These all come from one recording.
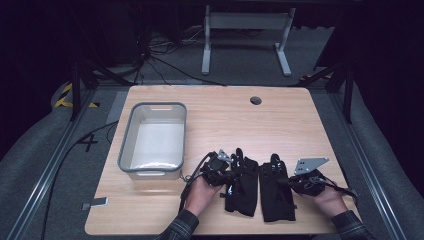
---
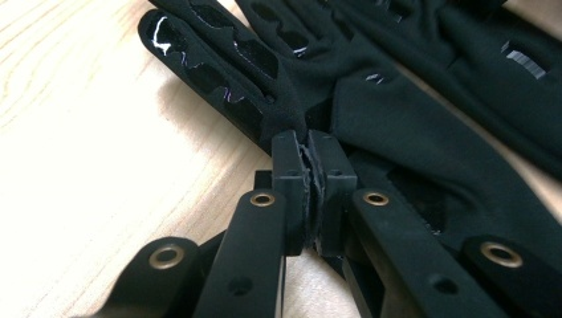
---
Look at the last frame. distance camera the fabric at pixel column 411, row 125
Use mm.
154 millimeters
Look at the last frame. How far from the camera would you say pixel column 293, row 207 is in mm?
85 millimeters
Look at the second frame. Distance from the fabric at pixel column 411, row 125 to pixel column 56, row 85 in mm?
166 millimeters
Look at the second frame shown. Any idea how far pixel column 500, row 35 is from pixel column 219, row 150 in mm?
193 millimeters
